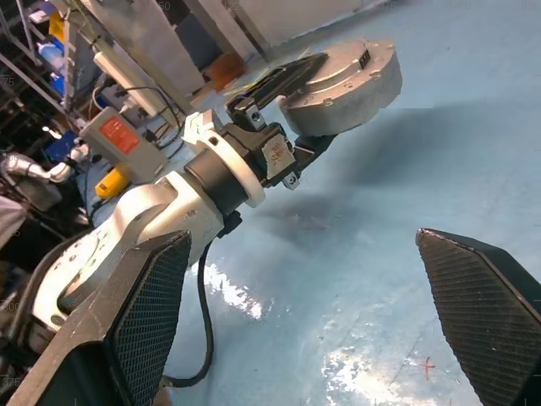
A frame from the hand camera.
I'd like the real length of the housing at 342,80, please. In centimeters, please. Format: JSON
{"result_cm": 8.3}
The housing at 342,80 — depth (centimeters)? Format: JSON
{"result_cm": 22.2}
